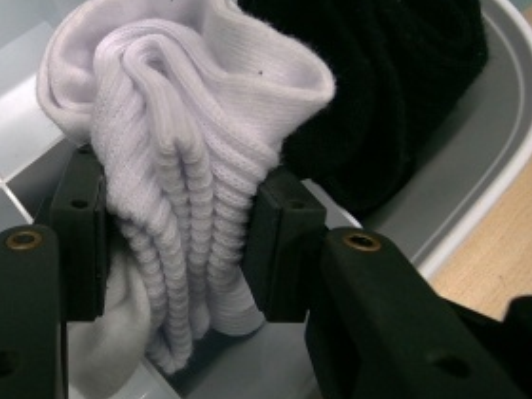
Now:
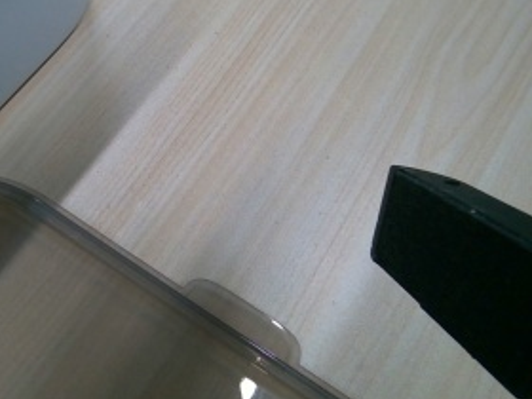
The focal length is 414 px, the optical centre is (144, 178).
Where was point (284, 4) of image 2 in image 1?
out of view
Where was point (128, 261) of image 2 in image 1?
out of view
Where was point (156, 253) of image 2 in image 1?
out of view
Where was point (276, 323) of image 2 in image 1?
out of view
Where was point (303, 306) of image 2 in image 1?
out of view
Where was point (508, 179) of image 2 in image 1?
out of view
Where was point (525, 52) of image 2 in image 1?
out of view
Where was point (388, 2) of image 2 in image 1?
out of view
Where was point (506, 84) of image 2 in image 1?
out of view
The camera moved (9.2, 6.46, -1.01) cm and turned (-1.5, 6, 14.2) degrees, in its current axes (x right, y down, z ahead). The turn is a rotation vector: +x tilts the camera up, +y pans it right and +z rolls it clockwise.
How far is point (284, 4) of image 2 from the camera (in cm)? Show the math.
Same point in image 1: out of view, so can't triangulate
Depth by eye ≈ 18.7 cm
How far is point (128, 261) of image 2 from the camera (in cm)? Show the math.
Same point in image 1: out of view, so can't triangulate
Depth by eye ≈ 14.7 cm
